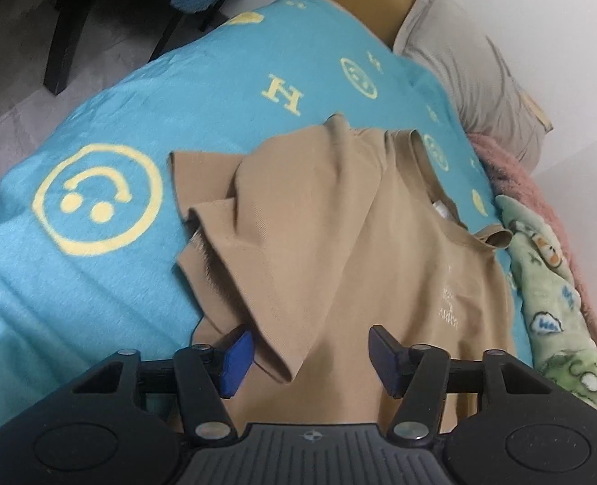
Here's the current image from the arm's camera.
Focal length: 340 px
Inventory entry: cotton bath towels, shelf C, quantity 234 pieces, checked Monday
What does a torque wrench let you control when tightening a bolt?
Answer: It lets you control how much twisting force is applied to the bolt.
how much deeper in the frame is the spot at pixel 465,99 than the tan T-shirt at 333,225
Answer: approx. 538 millimetres
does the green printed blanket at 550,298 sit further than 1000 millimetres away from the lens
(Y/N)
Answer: N
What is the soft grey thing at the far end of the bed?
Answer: It looks like a pillow.
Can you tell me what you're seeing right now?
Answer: I see a tan shirt, partly folded over, lying on a blue sheet with yellow smiley faces, with a pillow and some blankets further back and my black gripper in front.
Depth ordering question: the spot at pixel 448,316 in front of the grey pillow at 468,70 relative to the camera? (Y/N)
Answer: Y
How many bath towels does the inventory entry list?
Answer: 234 pieces
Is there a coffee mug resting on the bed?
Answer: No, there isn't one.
